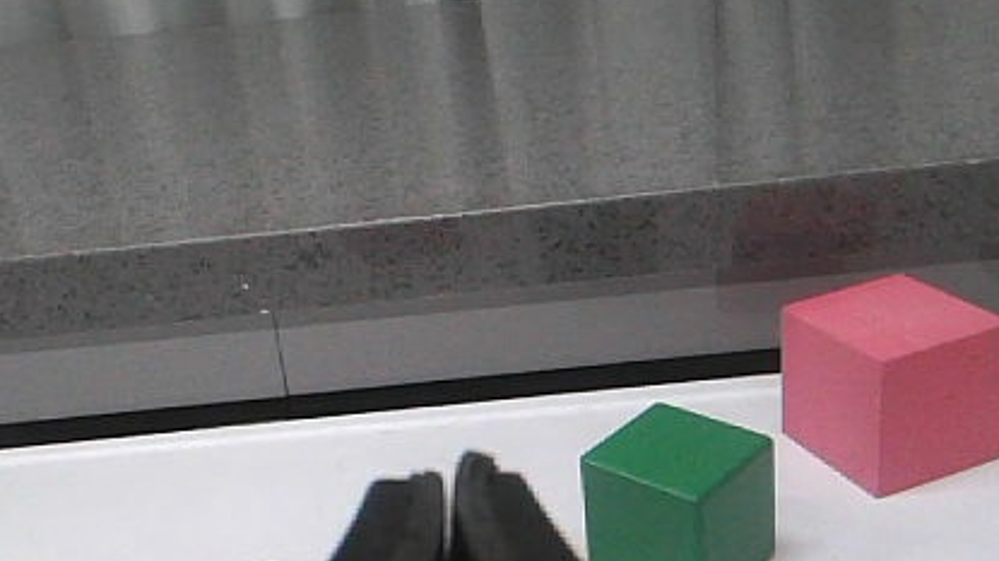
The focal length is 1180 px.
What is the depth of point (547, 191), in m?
0.544
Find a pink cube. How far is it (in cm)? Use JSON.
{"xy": [894, 367], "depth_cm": 43.7}
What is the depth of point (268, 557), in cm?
46.8
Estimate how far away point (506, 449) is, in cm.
52.2
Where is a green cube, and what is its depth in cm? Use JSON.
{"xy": [680, 482], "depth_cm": 39.4}
